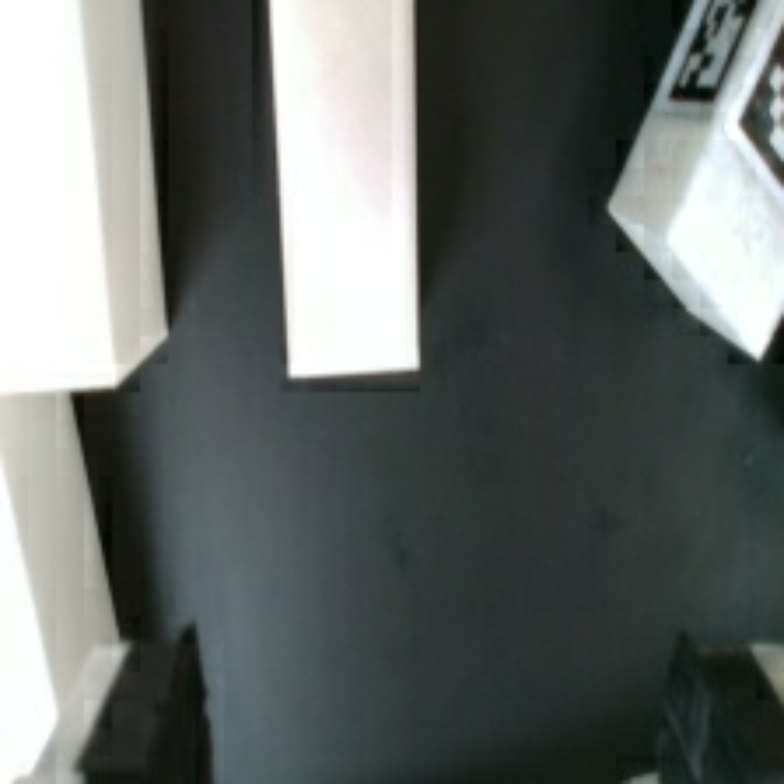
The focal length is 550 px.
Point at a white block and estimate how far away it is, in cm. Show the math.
Position in the image: (344, 68)
Opposite edges: (281, 189), (414, 184)
Size in pixels = √((414 − 281)² + (189 − 184)²) = 133 px
Physical size ≈ 2.9 cm
Distance from the camera = focal length × physical size / size in pixels = 550 × 2.9 / 133 = 12.0 cm
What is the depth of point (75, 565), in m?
0.16
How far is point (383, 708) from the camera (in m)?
0.17
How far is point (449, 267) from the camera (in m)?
0.15
